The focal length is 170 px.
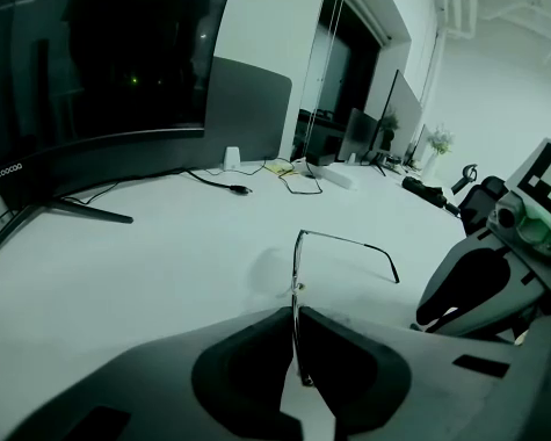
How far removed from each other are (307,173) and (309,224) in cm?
29.3

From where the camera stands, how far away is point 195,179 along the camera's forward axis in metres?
0.370

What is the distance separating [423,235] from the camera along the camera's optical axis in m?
0.329

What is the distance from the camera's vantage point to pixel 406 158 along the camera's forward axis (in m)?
1.451

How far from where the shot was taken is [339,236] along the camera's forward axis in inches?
10.90

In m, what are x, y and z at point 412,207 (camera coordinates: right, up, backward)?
(0.443, 0.046, -0.472)

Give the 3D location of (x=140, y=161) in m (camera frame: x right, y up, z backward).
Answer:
(-0.278, 0.120, -0.310)

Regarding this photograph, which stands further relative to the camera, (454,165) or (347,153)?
(454,165)

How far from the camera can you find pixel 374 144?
0.695 m

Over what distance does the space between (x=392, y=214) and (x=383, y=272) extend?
0.244 m

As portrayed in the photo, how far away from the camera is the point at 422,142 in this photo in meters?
1.345

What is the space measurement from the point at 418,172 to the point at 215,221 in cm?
201.5

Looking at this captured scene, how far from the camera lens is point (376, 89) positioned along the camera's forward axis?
1136 millimetres

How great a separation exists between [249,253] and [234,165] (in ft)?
1.001

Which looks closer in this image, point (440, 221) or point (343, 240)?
point (343, 240)

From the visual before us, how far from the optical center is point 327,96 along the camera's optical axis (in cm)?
115.4

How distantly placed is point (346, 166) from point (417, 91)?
2.023 meters

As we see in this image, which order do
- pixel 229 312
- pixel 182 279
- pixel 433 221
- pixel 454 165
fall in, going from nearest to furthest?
pixel 229 312
pixel 182 279
pixel 433 221
pixel 454 165

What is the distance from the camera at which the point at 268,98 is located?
0.400 metres

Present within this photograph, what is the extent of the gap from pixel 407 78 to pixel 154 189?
2.003 m

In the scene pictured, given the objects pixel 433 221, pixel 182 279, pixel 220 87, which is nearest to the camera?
pixel 182 279

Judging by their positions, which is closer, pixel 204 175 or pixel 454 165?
pixel 204 175

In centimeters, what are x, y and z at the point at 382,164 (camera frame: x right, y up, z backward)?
(73.5, 40.0, -106.0)
